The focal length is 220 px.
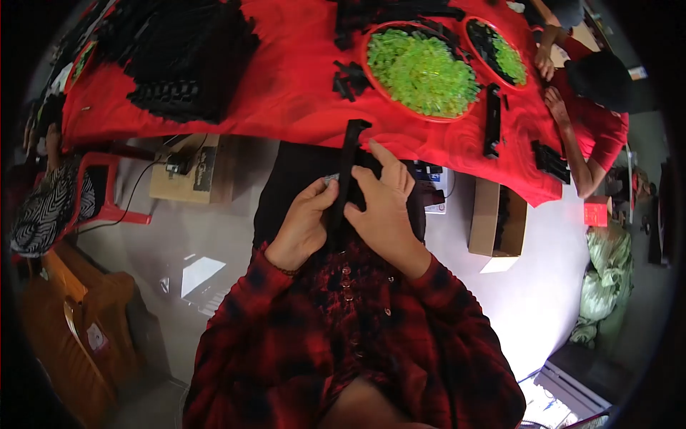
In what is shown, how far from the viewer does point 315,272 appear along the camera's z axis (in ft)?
1.088

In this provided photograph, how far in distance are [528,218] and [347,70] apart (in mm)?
1049

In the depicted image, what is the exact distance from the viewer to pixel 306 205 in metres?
0.304

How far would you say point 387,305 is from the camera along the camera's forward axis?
267 mm

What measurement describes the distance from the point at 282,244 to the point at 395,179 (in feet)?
0.576

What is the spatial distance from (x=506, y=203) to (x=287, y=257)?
1.119 metres

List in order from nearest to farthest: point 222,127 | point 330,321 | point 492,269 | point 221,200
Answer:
point 330,321 → point 222,127 → point 221,200 → point 492,269

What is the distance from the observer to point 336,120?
0.363m

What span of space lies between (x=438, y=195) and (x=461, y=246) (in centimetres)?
30.2

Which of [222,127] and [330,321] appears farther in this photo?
[222,127]

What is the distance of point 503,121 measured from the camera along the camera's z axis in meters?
0.393

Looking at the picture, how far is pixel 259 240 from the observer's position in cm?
46.7

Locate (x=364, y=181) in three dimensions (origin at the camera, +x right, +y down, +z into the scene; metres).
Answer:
(0.031, -0.040, 0.282)

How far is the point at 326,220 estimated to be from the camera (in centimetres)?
33.8

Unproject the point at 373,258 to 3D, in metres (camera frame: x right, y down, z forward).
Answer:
(0.052, 0.072, 0.346)

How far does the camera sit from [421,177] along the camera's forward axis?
0.790m

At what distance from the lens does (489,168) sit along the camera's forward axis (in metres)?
0.402

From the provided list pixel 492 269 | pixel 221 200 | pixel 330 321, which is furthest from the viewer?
pixel 492 269

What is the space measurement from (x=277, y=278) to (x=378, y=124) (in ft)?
0.979

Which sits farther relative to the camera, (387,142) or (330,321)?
(387,142)

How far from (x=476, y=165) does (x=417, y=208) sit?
164mm

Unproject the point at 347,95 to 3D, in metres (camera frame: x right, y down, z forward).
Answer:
(0.014, -0.213, 0.357)
